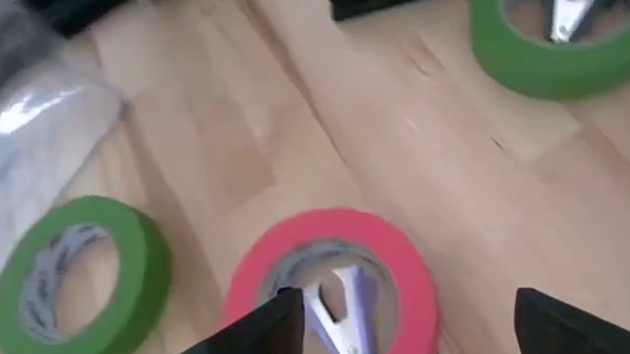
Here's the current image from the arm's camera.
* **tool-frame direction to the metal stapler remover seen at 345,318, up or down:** down
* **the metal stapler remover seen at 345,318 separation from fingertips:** 134 mm
